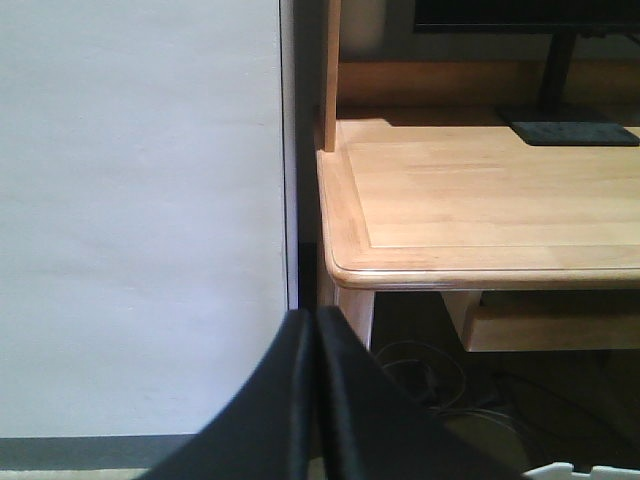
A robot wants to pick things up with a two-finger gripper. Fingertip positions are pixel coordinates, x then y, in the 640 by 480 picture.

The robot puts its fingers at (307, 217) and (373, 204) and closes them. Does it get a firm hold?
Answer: Yes

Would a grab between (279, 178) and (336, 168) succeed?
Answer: No

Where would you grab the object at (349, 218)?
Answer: [[313, 209], [376, 210]]

